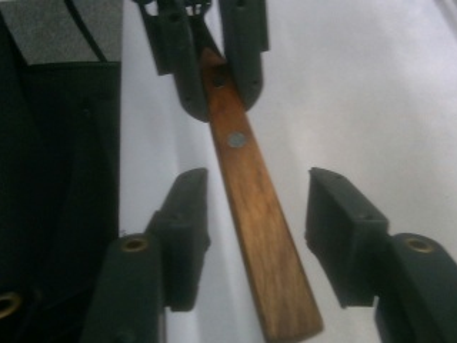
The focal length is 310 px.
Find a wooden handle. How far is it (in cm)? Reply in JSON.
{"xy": [287, 307], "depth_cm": 7.9}
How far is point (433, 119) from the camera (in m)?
0.17
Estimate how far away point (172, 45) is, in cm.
9.7
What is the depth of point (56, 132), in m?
0.20
